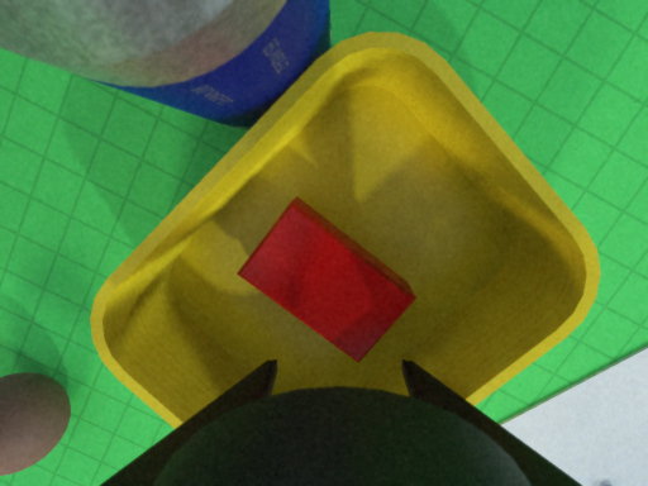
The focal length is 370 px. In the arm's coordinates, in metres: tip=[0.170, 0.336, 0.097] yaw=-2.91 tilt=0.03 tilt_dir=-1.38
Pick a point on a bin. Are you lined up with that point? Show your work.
Bin: at (387, 195)
Going straight down, the gripper lands at: (339, 348)
Offset right in the image ≈ 0.021 m
Offset up in the image ≈ 0.057 m
Image right, in the arm's axes = (cos(yaw), sin(yaw)) = (cos(-2.91), sin(-2.91)) = (-0.973, -0.230)
Image up, in the arm's axes = (-sin(yaw), cos(yaw)) = (0.230, -0.973)
Move = offset right × image right + offset up × image up = 0.021 × (-0.973, -0.230) + 0.057 × (0.230, -0.973) = (-0.007, -0.060) m
Target = tip + move = (0.170, 0.336) + (-0.007, -0.060) = (0.163, 0.276) m
Distance to move = √((-0.007)² + (-0.060)²) = 0.060 m
Lined up (within 0.02 m)? 0.060 ≥ 0.02, so no
